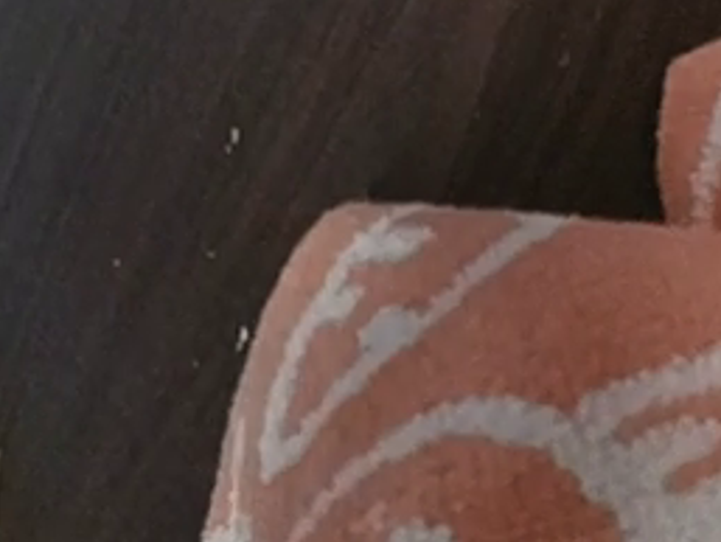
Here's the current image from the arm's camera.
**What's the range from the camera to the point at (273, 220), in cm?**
21.1 centimetres, roughly.

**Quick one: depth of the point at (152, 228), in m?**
Maybe 0.241 metres.

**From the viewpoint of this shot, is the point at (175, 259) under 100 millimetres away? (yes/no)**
no

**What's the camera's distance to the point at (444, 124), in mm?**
Looks like 181 millimetres.

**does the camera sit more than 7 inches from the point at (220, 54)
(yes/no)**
yes

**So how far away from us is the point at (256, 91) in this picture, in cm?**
Approximately 21.9 centimetres.

